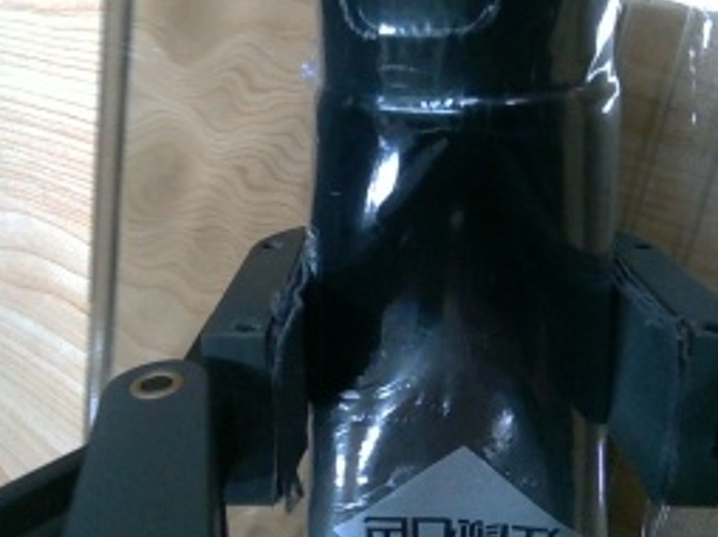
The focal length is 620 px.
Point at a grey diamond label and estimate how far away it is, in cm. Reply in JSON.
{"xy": [453, 527], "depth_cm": 7.8}
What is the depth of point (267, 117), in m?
0.162
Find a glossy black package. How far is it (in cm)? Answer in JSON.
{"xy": [459, 252], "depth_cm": 7.5}
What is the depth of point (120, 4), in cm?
18.9
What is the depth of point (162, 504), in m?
0.051
